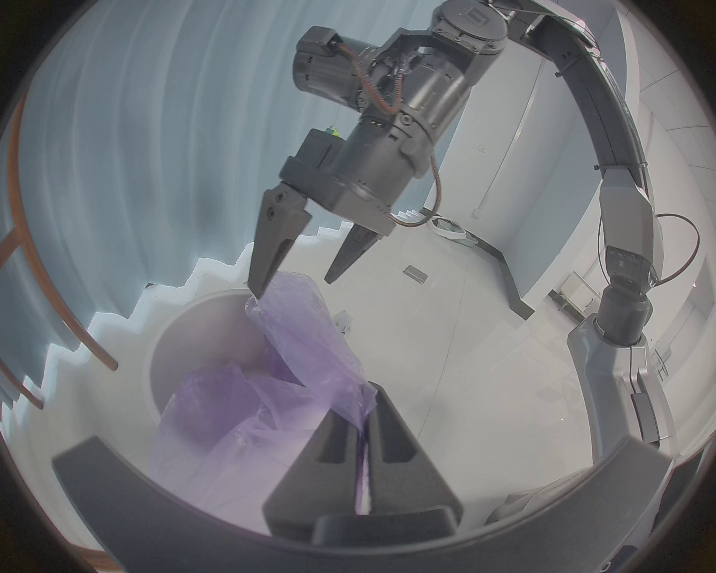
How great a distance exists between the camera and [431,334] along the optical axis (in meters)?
0.67

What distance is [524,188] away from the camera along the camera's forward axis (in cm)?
139.0

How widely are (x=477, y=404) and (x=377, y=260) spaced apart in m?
0.74

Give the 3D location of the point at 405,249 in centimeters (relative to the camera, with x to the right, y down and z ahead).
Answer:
(29.0, -23.1, 115.1)

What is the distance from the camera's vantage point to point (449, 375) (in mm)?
543

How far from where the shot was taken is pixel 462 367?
1.899ft

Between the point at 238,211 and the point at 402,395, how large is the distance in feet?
2.33

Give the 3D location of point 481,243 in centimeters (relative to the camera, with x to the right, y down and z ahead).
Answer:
(134.5, -48.2, 184.2)

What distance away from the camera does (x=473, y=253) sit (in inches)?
62.89

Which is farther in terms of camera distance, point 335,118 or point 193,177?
point 335,118

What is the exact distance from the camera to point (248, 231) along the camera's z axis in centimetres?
64.3

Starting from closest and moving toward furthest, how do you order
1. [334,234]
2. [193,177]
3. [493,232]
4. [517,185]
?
[193,177], [334,234], [517,185], [493,232]

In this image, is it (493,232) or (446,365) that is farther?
(493,232)

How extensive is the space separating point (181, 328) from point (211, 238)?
43.2 cm

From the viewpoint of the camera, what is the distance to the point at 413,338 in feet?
2.04

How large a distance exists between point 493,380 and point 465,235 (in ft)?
4.70

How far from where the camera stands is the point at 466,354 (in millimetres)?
632

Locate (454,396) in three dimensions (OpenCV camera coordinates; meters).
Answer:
(0.285, 0.321, 0.486)

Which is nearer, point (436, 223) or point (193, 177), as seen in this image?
point (193, 177)

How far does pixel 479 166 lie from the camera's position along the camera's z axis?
1.51 metres

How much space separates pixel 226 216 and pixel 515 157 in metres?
2.31

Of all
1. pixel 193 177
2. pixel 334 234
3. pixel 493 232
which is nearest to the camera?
pixel 193 177

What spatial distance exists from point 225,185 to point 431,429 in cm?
83.3
